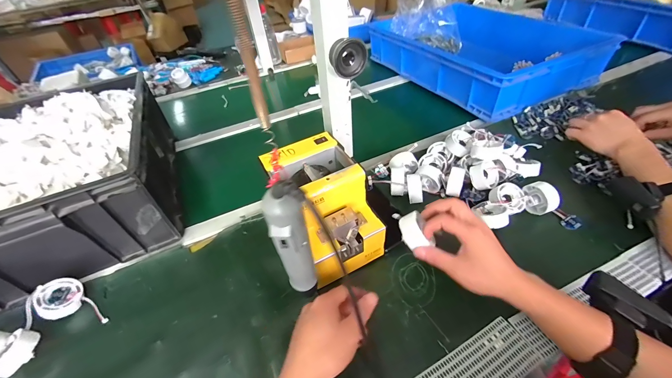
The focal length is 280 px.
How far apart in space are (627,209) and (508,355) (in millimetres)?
335

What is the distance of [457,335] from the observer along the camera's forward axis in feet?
1.22

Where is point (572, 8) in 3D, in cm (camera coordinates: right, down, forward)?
(91.1, -69.4, 109.0)

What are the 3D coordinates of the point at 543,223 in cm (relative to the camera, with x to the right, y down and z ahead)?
(37.1, 6.2, 50.6)

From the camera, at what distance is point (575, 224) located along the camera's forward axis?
473 millimetres

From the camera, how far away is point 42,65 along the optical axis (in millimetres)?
1621

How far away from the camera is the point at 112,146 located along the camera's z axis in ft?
1.65

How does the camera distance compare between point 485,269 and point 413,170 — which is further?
point 413,170

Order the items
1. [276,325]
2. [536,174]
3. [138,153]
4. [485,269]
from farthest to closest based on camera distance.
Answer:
1. [536,174]
2. [138,153]
3. [276,325]
4. [485,269]

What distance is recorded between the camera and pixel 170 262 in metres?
0.50

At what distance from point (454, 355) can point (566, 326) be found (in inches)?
5.02

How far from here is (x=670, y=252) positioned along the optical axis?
1.370 feet

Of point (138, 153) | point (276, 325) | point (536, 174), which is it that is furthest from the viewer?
point (536, 174)

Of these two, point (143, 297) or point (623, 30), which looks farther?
point (623, 30)

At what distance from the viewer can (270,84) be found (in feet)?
3.57

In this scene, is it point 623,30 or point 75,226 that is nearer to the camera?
point 75,226

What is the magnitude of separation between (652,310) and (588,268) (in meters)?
0.18

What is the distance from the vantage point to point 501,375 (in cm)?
34.3

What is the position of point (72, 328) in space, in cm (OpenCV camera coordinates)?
(-39.5, 20.9, 42.5)

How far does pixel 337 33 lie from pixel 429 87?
0.53 m

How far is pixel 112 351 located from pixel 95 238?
0.17m

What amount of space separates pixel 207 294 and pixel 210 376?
120 mm

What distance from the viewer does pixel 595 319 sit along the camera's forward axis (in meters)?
0.31
